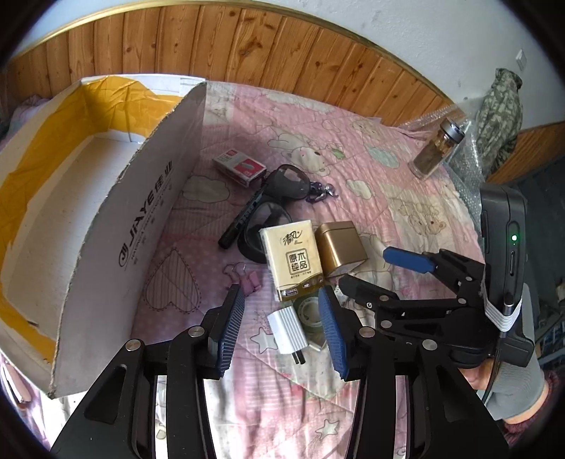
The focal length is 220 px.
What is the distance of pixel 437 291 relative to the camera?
0.299 meters

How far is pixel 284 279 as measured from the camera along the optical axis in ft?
0.677

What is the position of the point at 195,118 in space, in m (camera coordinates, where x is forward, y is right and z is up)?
(0.205, -0.093, 0.128)

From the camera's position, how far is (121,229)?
0.383 feet

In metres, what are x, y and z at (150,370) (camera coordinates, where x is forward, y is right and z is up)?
(0.061, -0.050, -0.053)

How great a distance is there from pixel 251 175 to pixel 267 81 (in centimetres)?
36.4

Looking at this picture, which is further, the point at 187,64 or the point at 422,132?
the point at 422,132

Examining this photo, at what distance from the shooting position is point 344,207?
32.1 centimetres

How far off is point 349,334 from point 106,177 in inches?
12.80

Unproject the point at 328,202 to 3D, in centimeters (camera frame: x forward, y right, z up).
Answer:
(31.7, 7.2, 4.6)

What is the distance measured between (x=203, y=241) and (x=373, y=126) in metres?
0.579

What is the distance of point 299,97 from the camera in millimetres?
476

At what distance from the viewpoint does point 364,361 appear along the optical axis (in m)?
0.066

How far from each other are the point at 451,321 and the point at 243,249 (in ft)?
0.671

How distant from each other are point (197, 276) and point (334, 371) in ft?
0.583

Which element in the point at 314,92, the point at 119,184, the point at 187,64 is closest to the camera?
the point at 119,184

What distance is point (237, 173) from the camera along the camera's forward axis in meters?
0.266

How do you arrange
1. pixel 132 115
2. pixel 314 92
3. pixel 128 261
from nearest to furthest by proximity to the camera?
pixel 128 261
pixel 132 115
pixel 314 92

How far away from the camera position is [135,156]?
0.364 ft

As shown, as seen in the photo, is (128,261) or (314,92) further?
(314,92)

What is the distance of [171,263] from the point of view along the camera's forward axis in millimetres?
205

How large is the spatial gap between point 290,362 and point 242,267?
0.368 feet

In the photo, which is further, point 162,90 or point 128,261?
point 162,90
